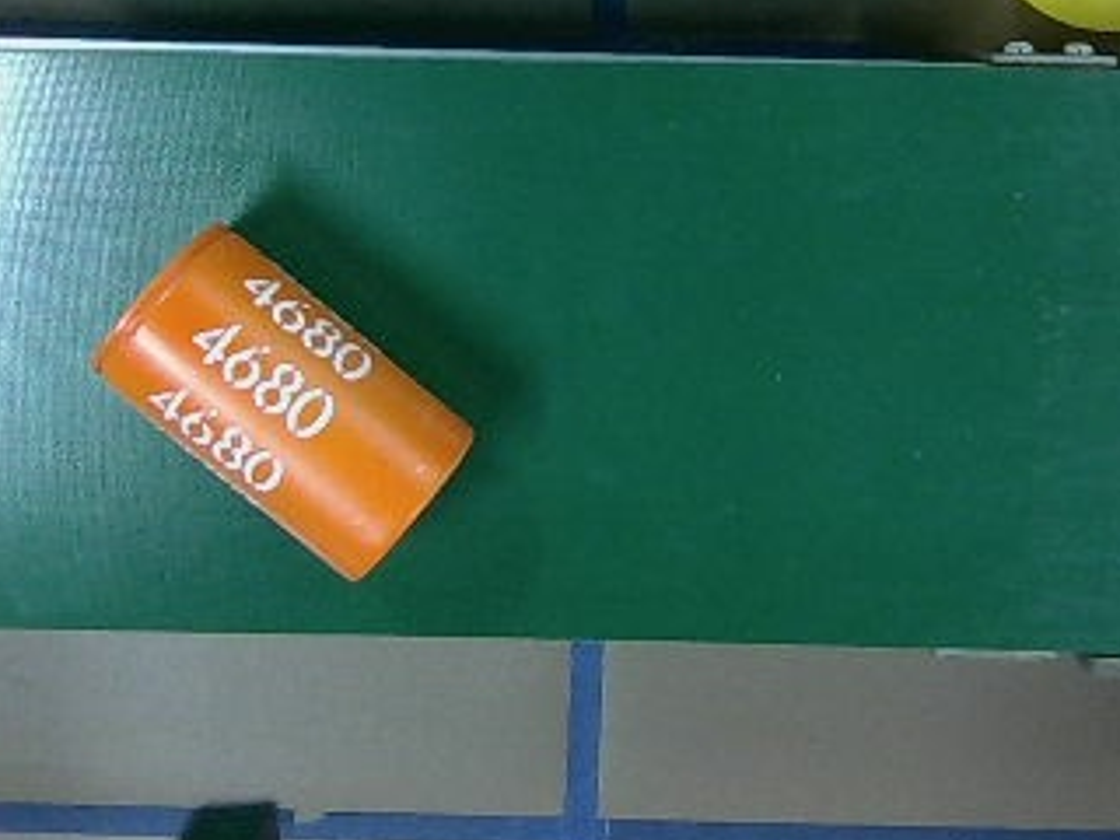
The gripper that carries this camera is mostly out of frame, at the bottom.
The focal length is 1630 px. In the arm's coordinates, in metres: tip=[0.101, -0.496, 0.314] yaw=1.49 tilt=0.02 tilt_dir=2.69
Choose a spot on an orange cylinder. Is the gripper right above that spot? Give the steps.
Orange cylinder: at (239, 365)
Where the gripper would land: (691, 384)
Gap right in the picture ≈ -0.108 m
Gap up in the picture ≈ 0.010 m
Picture right, in the arm's axes = (cos(yaw), sin(yaw)) = (cos(1.49), sin(1.49)) = (0.081, 0.997)
Picture up, in the arm's axes = (-sin(yaw), cos(yaw)) = (-0.997, 0.081)
Move = gap right * picture right + gap up * picture up = -0.108 * (0.081, 0.997) + 0.010 * (-0.997, 0.081) = (-0.019, -0.107) m
Goal = tip + move = (0.101, -0.496) + (-0.019, -0.107) = (0.082, -0.603) m
Distance to move = sqrt((-0.019)^2 + (-0.107)^2) = 0.109 m
Lined up (within 0.02 m)? 0.109 >= 0.02, so no
